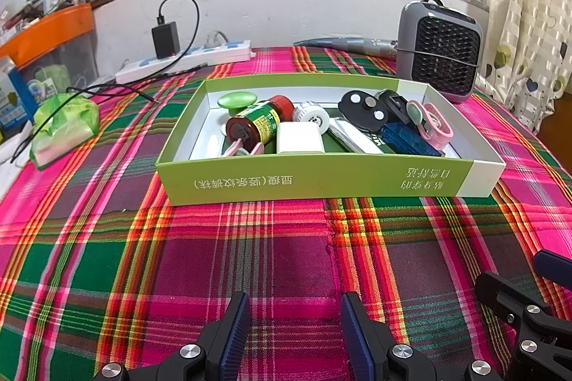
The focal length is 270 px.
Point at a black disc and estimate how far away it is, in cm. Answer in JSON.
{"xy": [360, 106], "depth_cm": 22.0}
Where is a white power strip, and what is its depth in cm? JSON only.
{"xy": [189, 59], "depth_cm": 36.6}
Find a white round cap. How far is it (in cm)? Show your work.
Pixel: (311, 115)
Endpoints: (296, 108), (329, 124)
Size in pixels = sqrt((329 - 296)^2 + (124 - 108)^2) = 37 px
Actual size: about 2.9 cm
Distance from the camera = focal length * actual size / size in pixels = 270 * 2.9 / 37 = 21.2 cm
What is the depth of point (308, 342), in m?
0.12
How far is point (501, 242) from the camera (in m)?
0.15
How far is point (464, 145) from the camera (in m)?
0.20
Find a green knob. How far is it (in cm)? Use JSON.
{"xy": [236, 100], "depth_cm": 19.8}
